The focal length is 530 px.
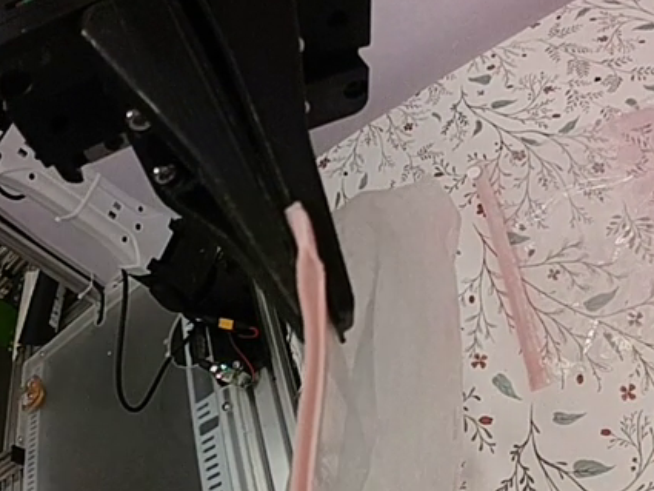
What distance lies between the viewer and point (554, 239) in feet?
1.507

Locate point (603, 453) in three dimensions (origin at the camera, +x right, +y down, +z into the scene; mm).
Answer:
(211, 150, 335)

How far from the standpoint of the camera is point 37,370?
0.813 metres

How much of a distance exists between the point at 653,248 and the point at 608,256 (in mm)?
42

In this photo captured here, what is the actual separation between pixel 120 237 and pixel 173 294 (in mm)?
82

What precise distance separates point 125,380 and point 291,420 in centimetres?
29.3

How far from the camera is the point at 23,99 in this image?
106mm

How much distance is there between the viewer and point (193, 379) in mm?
597

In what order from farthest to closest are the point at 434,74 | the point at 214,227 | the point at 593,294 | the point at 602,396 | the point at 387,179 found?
the point at 434,74, the point at 387,179, the point at 593,294, the point at 602,396, the point at 214,227

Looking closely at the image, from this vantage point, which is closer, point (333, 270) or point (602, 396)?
point (333, 270)

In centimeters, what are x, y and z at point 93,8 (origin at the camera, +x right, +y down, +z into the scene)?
(-4.7, -5.0, 9.4)

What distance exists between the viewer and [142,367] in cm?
65.8

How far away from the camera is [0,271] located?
45.25 inches

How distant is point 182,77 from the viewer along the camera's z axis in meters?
0.093

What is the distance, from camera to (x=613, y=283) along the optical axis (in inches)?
15.94

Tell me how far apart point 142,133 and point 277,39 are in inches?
1.77

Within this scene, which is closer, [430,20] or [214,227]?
[214,227]

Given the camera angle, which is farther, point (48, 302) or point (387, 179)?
point (48, 302)

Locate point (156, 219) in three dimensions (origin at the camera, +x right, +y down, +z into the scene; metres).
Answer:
(-0.170, -0.028, 0.504)

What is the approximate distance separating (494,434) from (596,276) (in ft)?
0.535

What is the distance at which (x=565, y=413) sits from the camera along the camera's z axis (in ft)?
1.211

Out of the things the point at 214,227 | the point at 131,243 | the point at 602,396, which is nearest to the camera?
the point at 214,227

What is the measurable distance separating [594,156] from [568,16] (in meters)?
0.264
